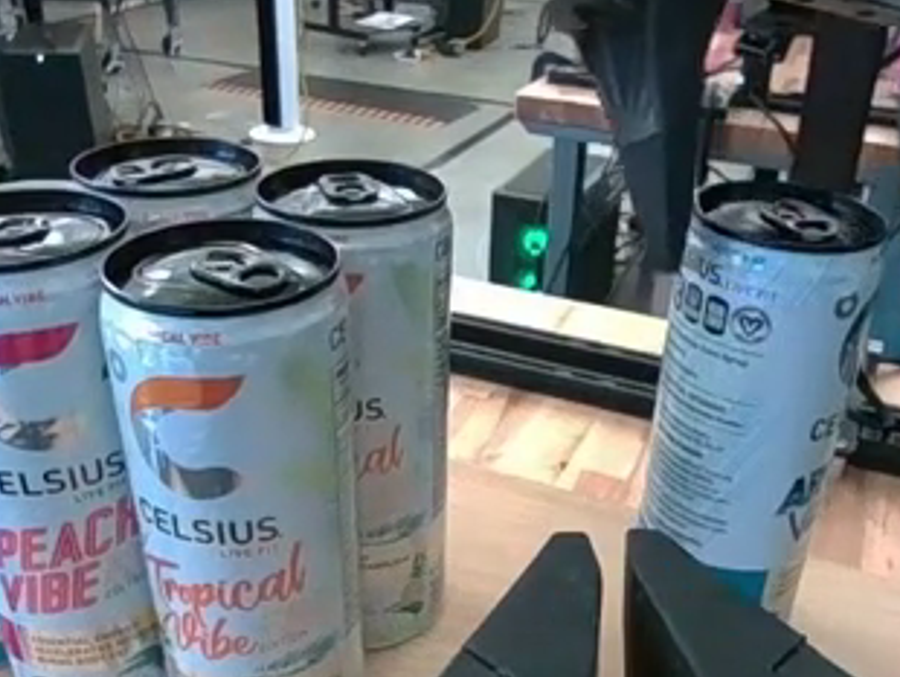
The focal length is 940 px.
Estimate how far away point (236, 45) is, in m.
5.449
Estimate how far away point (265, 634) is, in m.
0.243
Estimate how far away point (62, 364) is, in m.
0.223
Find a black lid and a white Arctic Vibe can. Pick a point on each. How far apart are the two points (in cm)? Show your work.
Black lid: at (239, 265), depth ≈ 21.7 cm
White Arctic Vibe can: at (782, 254), depth ≈ 24.4 cm
Difference in the image plane ≈ 13.3 cm
Depth difference = 24.4 - 21.7 = 2.7 cm
Total distance = sqrt(difference in the image plane^2 + depth difference^2) = sqrt(13.3^2 + 2.7^2) = 13.6 cm
